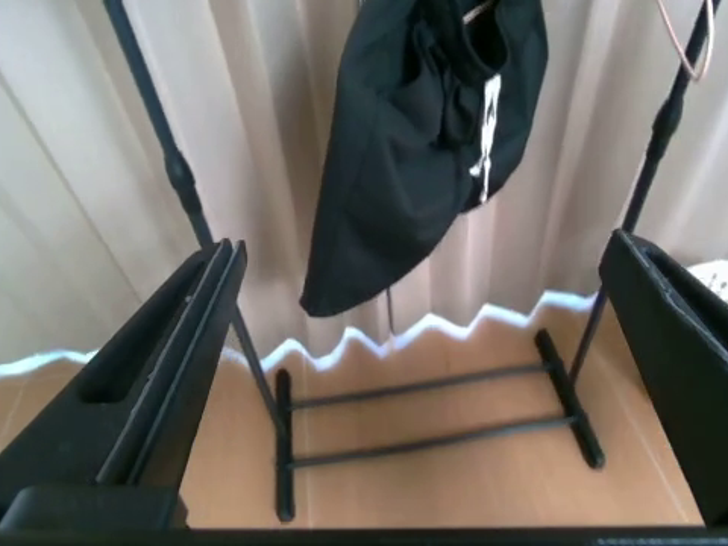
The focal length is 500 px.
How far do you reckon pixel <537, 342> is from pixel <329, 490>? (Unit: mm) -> 727 mm
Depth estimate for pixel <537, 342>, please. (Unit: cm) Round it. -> 146 cm
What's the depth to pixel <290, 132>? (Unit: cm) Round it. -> 102 cm
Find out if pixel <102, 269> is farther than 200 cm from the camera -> No
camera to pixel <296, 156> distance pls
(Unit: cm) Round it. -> 106 cm
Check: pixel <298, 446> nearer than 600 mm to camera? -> No
